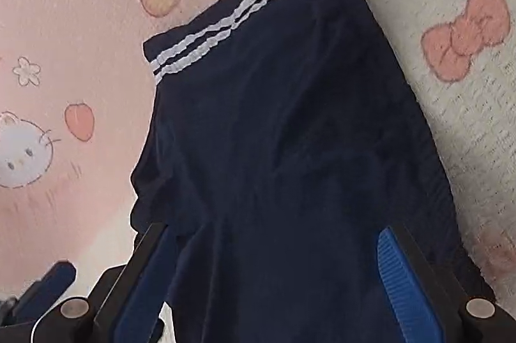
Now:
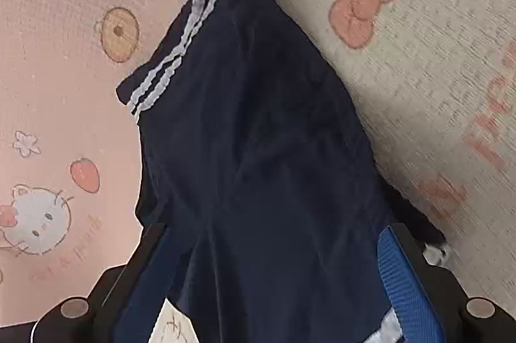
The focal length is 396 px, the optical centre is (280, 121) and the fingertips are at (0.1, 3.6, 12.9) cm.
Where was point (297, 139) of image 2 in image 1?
[359, 157]
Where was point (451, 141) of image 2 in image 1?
out of view
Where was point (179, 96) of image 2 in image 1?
[215, 70]
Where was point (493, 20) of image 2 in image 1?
out of view
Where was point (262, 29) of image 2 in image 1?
[348, 29]
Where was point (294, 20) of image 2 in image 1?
[383, 31]
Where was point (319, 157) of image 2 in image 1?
[381, 184]
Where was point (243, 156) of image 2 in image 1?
[285, 157]
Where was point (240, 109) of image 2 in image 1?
[299, 106]
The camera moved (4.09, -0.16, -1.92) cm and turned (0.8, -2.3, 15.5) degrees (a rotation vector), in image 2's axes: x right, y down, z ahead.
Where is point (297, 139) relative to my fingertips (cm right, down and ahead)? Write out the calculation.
In image 1: (359, 157)
Lens distortion: small
Without the rotation = (359, 157) rotated by (-0.8, 2.3, -15.5) degrees = (383, 138)
Disparity in x = 383 - 297 = 86 px
Pixels from centre = 383 - 280 = 103 px
Depth = (focal length * move right - pixels from centre * move ahead) / disparity = (396 * 4.09 - 103 * (-1.92)) / 86 = (1619.64 - (-197.76)) / 86 = 1817.4 / 86 = 21.1 cm
Right of the camera = (x - centre x) * depth / focal length = (297 - 280) * 21.1 / 396 = 0.9 cm
Down from the camera = (y - centre y) * depth / focal length = (139 - 121) * 21.1 / 396 = 1.0 cm
From the fingertips = (right, down, depth) - fingertips = (0.9, 1.0, 21.1) - (0.1, 3.6, 12.9) = (0.8, -2.6, 8.2) cm
Would the fingertips close on that exact spot? no
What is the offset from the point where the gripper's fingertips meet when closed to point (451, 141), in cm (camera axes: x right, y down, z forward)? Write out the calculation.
In image 1: out of view, so can't triangulate
Depth by eye ≈ 15.1 cm
Right of the camera ≈ 7.0 cm
Down from the camera ≈ 0.8 cm
From the fingertips = (right, down, depth) - fingertips = (7.0, 0.8, 15.1) - (0.1, 3.6, 12.9) = (6.9, -2.8, 2.2) cm
Would the fingertips close on that exact spot? no
